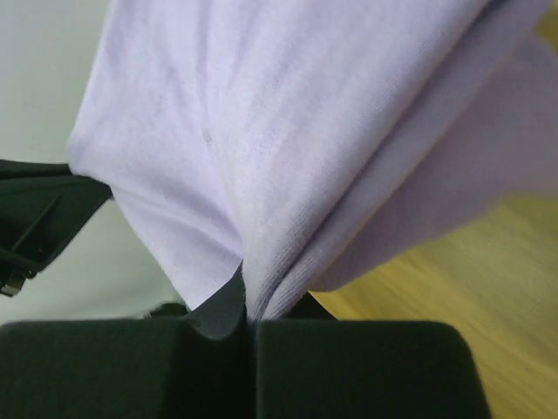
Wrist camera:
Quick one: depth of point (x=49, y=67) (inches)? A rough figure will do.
22
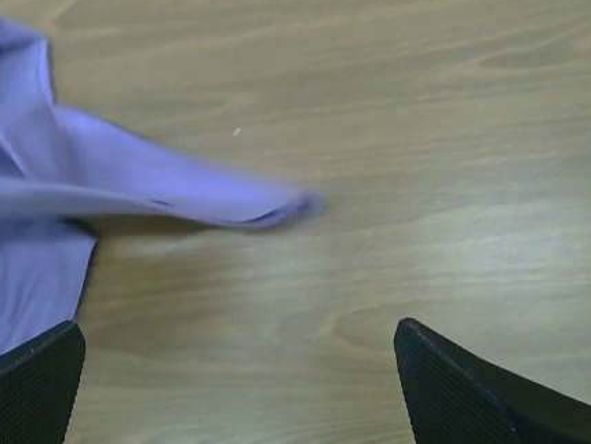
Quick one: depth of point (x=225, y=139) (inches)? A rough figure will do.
13
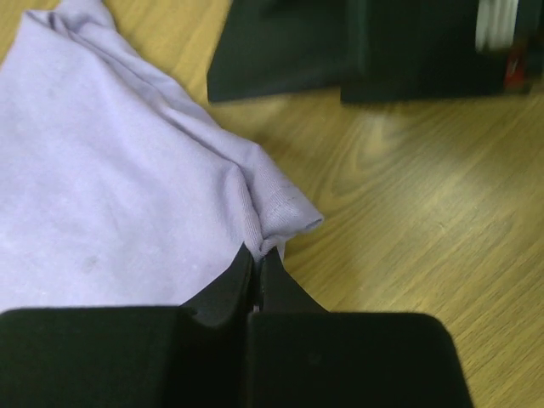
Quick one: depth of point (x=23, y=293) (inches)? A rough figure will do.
9
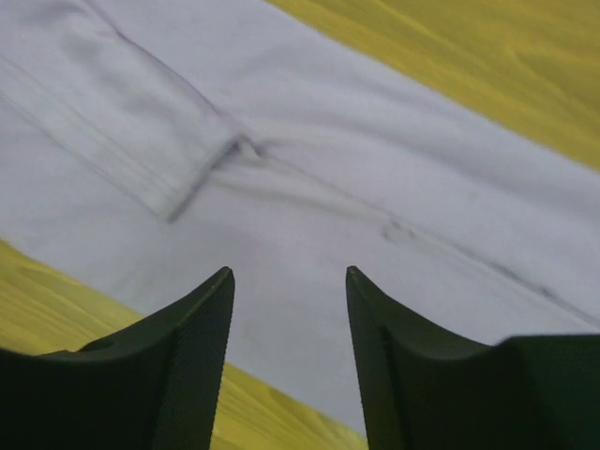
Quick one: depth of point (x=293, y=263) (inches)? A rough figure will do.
10
